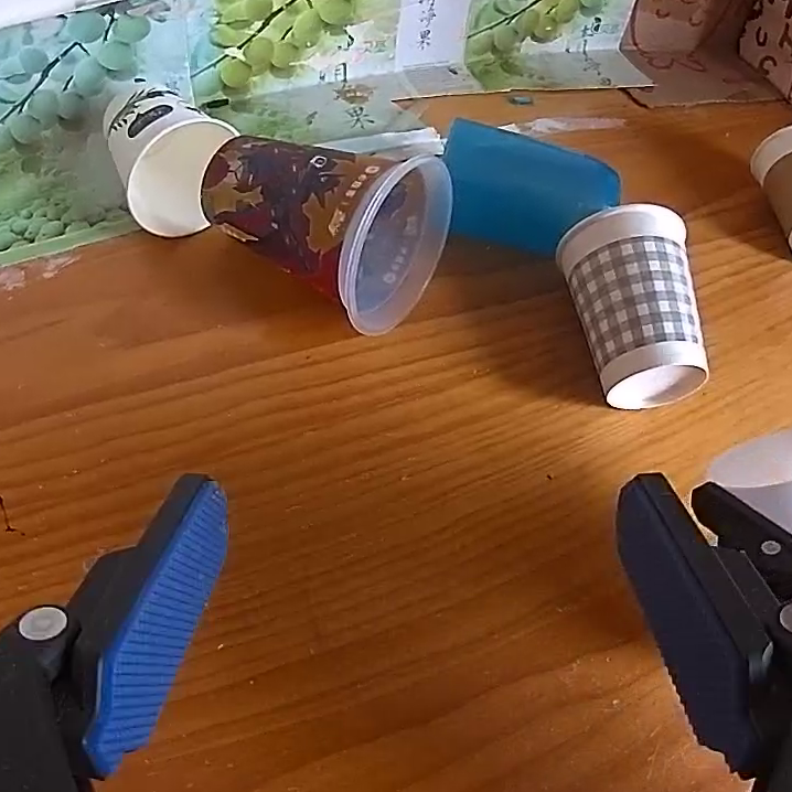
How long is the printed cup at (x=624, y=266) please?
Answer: roughly 10.2 cm
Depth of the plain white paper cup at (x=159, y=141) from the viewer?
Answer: roughly 32.4 cm
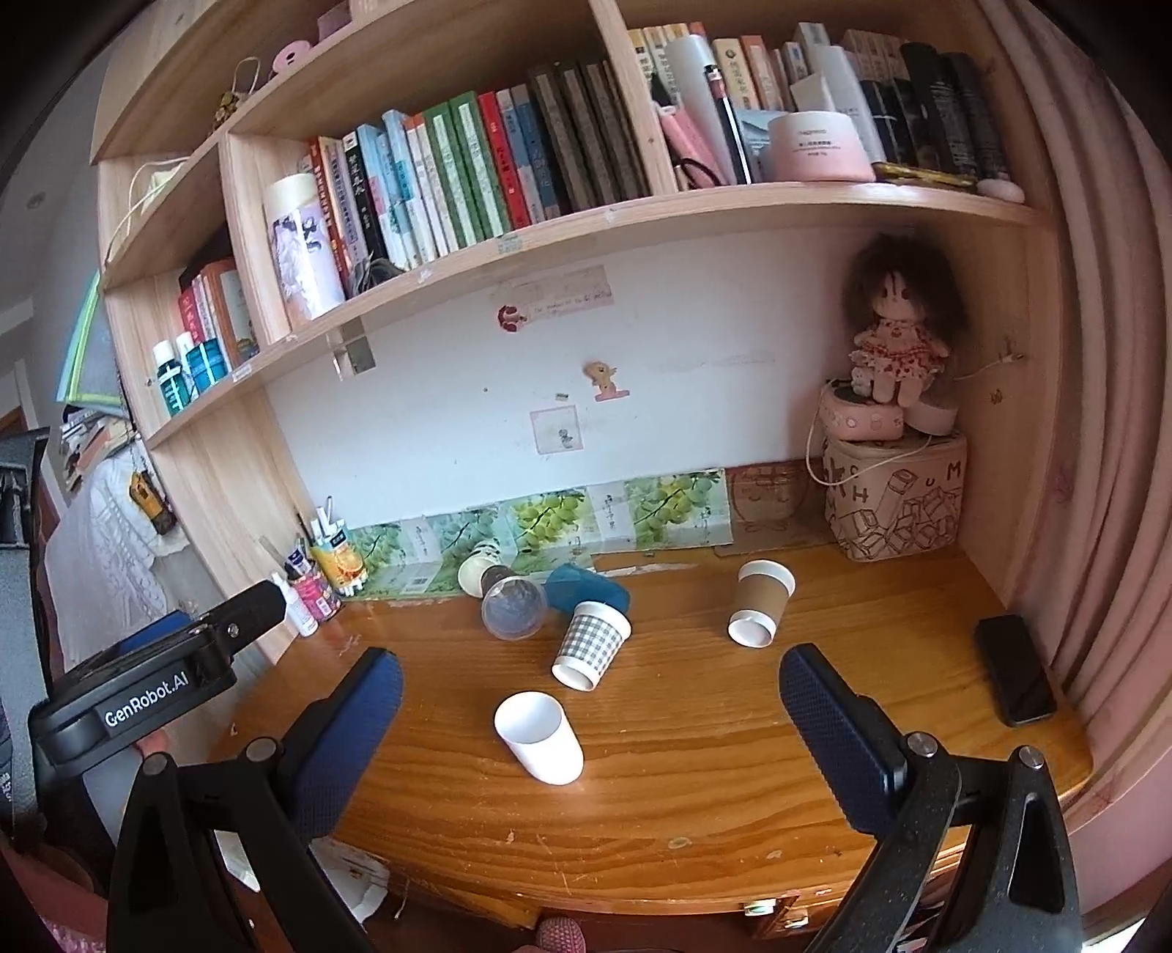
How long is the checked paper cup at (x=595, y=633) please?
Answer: roughly 10.3 cm
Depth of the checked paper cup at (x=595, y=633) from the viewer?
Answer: roughly 48.6 cm
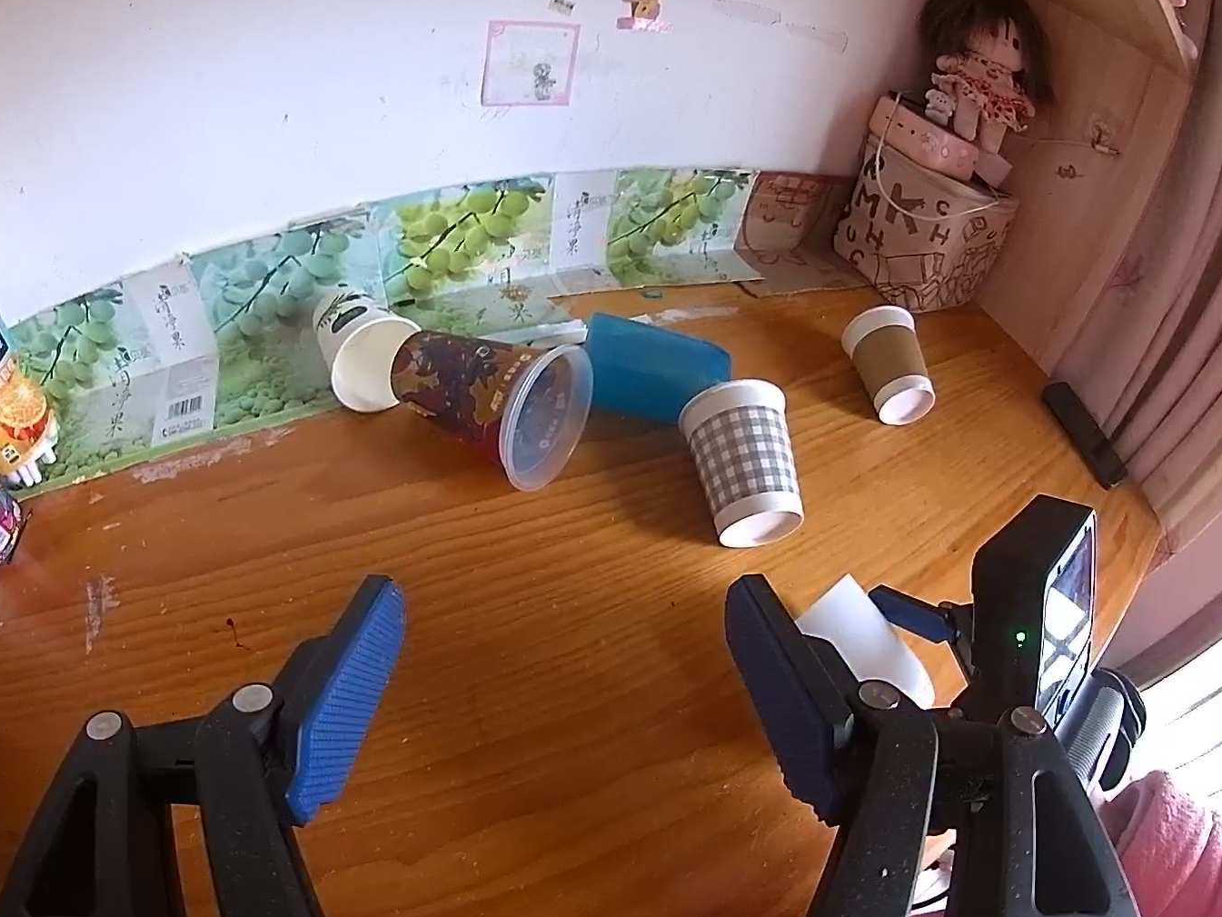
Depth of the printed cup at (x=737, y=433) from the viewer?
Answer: roughly 31.4 cm
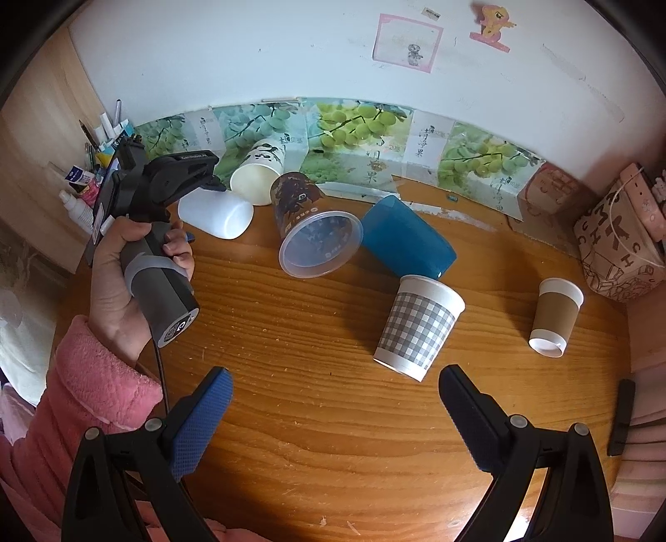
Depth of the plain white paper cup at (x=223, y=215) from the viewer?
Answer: roughly 26.6 cm
